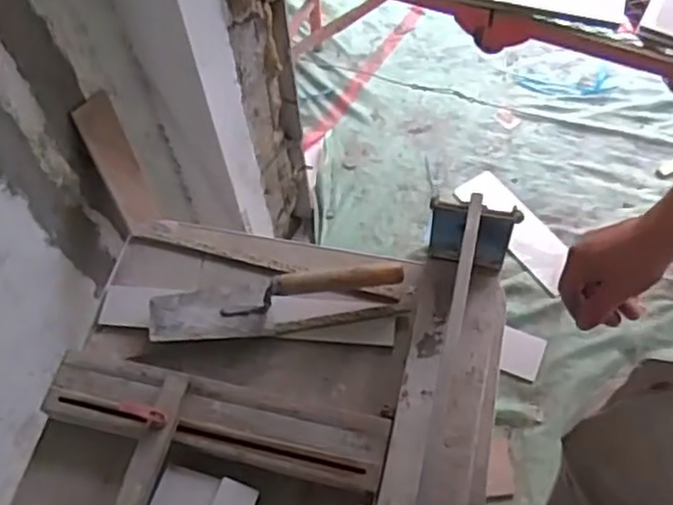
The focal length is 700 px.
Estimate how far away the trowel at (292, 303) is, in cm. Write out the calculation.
Edges: (149, 325), (401, 282)
True size ~ 33.7 cm
Apparent size = sqrt((401 - 149)**2 + (325 - 282)**2) = 256 px
Distance = focal length * true size / apparent size = 700 * 33.7 / 256 = 92.1 cm
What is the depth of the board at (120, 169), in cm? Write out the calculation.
Edges: (88, 99), (144, 222)
True size ~ 23.6 cm
Apparent size = sqrt((144 - 88)**2 + (222 - 99)**2) = 135 px
Distance = focal length * true size / apparent size = 700 * 23.6 / 135 = 122.4 cm
